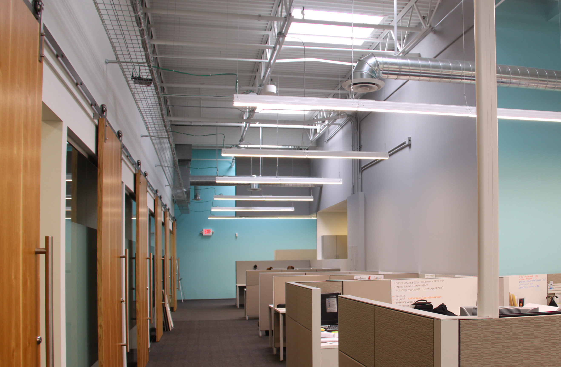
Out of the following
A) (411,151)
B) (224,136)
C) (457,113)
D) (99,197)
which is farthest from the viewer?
(224,136)

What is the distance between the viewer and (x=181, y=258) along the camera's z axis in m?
14.6

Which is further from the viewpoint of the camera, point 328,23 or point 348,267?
point 348,267

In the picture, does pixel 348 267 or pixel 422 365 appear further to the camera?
pixel 348 267

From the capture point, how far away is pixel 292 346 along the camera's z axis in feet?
13.4

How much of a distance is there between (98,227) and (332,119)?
7.72m

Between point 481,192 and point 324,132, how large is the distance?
10657 millimetres

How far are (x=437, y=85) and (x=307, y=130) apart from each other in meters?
7.07

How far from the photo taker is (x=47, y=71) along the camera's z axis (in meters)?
2.17

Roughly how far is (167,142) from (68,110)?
5.54 m

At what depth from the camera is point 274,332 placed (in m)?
6.25

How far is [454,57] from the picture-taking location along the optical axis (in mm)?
6020

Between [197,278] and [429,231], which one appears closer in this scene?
[429,231]

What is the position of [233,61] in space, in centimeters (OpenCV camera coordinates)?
(-92, -241, 822)

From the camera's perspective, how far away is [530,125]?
5598mm

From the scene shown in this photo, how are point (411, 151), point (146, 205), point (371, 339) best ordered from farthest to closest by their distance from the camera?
point (411, 151) → point (146, 205) → point (371, 339)

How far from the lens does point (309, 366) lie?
3.50 metres

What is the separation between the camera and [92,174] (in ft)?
11.4

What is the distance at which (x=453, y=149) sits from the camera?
606cm

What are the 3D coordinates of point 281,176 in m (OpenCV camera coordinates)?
(0.05, -0.25, 14.38)

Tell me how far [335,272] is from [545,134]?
3.89m

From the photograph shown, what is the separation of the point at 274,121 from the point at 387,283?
6.80m

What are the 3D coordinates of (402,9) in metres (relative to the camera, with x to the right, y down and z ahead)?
(1.90, -2.71, 6.48)
